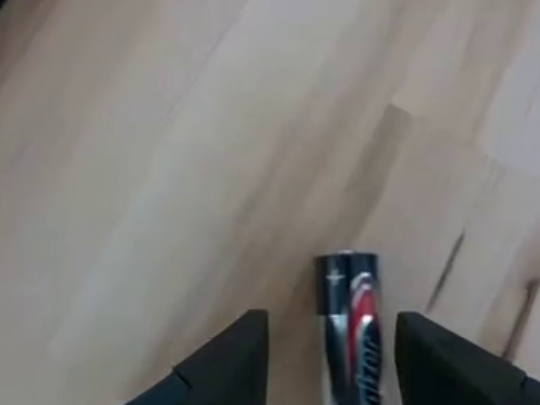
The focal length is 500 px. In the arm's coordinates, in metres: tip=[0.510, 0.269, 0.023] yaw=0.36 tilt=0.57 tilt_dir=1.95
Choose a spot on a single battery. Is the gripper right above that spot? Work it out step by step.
Single battery: at (353, 373)
Spot straight below the gripper: (335, 337)
Gap right in the picture: about 0.004 m
Gap up in the picture: about -0.008 m
Picture right, in the arm's axes = (cos(yaw), sin(yaw)) = (cos(0.36), sin(0.36)) = (0.936, 0.352)
Picture up, in the arm's axes = (-sin(yaw), cos(yaw)) = (-0.352, 0.936)
Move = gap right * picture right + gap up * picture up = 0.004 * (0.936, 0.352) + (-0.008) * (-0.352, 0.936) = (0.007, -0.006) m
Goal = tip + move = (0.510, 0.269) + (0.007, -0.006) = (0.517, 0.263) m
Length of the move = sqrt(0.007^2 + (-0.006)^2) = 0.009 m
Lined up (within 0.02 m)? 0.009 < 0.02, so yes
